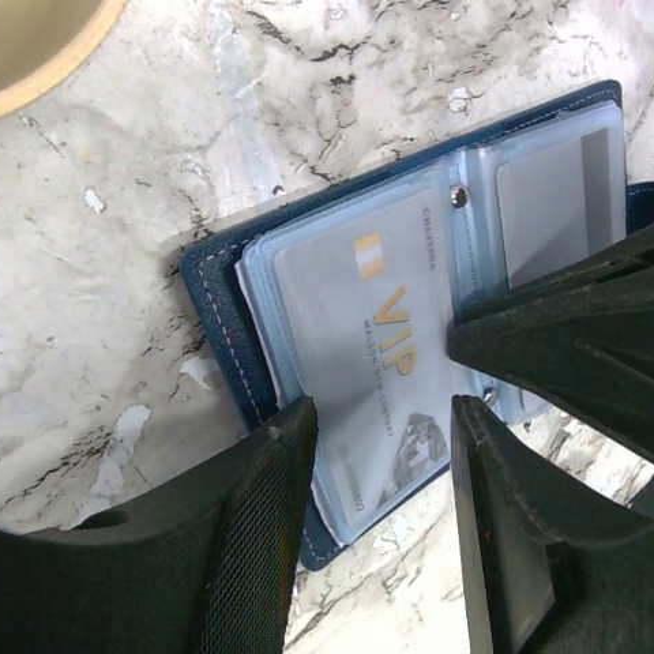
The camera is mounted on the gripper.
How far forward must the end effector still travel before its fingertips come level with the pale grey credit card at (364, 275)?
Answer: Approximately 2.7cm
